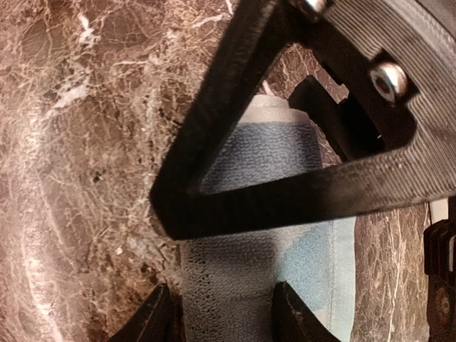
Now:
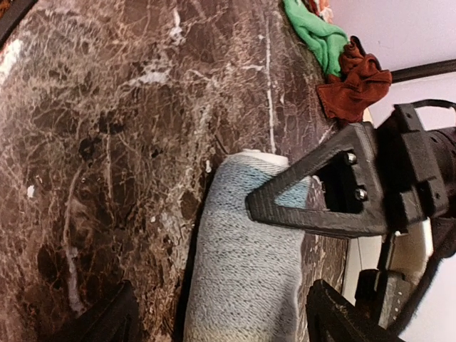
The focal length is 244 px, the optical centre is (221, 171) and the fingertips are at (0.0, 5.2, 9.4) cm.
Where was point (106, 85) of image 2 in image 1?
[23, 133]
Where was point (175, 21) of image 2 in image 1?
[83, 25]
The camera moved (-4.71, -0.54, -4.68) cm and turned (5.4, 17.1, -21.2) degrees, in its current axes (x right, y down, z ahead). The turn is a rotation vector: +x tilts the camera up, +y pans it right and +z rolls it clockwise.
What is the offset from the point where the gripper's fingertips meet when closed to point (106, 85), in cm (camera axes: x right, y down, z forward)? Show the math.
Same point in image 1: (23, 133)
Lens distortion: too large to triangulate
Depth by eye ~ 10.9 cm
Right of the camera ~ -5.8 cm
Down from the camera ~ -4.3 cm
From the fingertips = (right, down, depth) - fingertips = (-5.8, -4.3, 10.9) - (0.0, 5.2, 9.4) = (-5.8, -9.5, 1.5) cm
Between the fingers? no
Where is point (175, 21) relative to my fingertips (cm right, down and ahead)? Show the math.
Same point in image 1: (83, 25)
Lens distortion: too large to triangulate
Depth by eye ~ 14.5 cm
Right of the camera ~ -3.2 cm
Down from the camera ~ -10.3 cm
From the fingertips = (right, down, depth) - fingertips = (-3.2, -10.3, 14.5) - (0.0, 5.2, 9.4) = (-3.2, -15.5, 5.1) cm
Between the fingers? no
